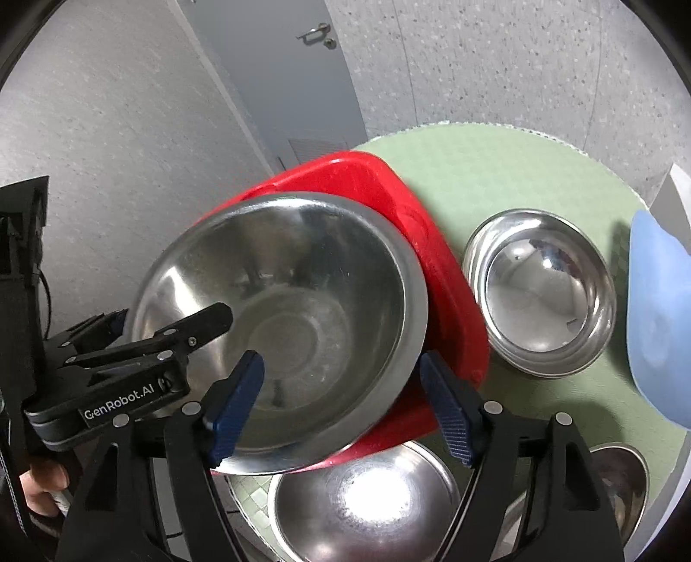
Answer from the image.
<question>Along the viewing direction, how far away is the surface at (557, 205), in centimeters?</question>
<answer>21.3 centimeters</answer>
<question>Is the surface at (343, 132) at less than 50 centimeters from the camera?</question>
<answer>no</answer>
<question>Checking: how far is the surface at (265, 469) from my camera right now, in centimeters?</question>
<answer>8.8 centimeters</answer>
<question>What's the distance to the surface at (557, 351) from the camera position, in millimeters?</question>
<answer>156 millimeters</answer>
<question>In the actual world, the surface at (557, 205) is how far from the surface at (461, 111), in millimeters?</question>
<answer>742 millimeters</answer>
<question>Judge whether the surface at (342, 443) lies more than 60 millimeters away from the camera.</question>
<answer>yes</answer>
